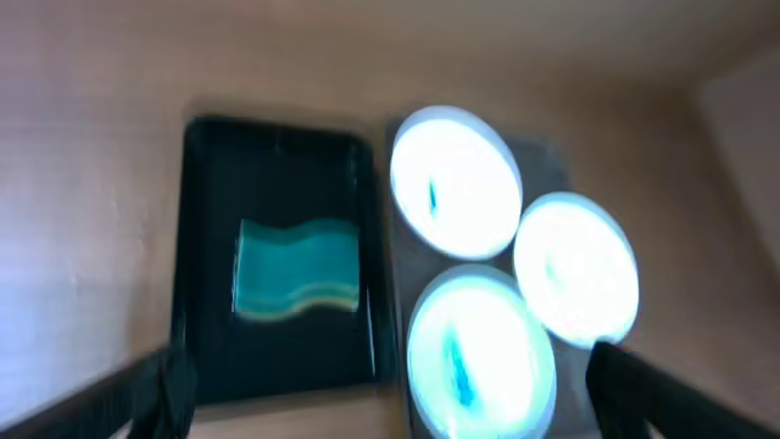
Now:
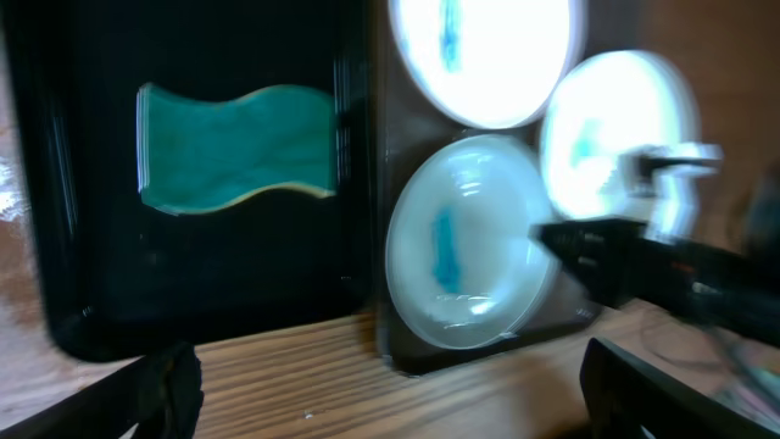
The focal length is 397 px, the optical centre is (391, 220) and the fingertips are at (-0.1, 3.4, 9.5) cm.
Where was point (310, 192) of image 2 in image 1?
[343, 304]
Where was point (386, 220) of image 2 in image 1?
[405, 337]
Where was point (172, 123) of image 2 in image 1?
[256, 246]
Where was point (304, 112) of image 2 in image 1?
[337, 236]
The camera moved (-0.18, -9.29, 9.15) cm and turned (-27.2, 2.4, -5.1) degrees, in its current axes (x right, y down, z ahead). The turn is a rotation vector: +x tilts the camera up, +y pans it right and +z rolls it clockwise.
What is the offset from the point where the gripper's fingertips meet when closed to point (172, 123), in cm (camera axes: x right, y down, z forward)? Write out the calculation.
Match in image 1: (256, 246)
Lens distortion: small
Corrected for the turn = (256, 246) rotated by (27.2, -2.4, 5.1) degrees = (230, 32)
Shift in y = 32 - 123 = -91 px
Pixels from centre = 32 - 220 = -188 px
Depth = (focal length · move down - pixels from centre · move ahead) / shift = (397 · (-9.29) - (-188) · 9.15) / (-91) = (-3688.13 - (-1720.2)) / (-91) = -1967.93 / (-91) = 21.6 cm
Right of the camera = (x - centre x) · depth / focal length = (172 - 391) · 21.6 / 397 = -11.9 cm
Down from the camera = (y - centre y) · depth / focal length = (123 - 220) · 21.6 / 397 = -5.3 cm
From the fingertips = (right, down, depth) - fingertips = (-11.9, -5.3, 21.6) - (-0.1, 3.4, 9.5) = (-11.8, -8.7, 12.1) cm
Between the fingers? no
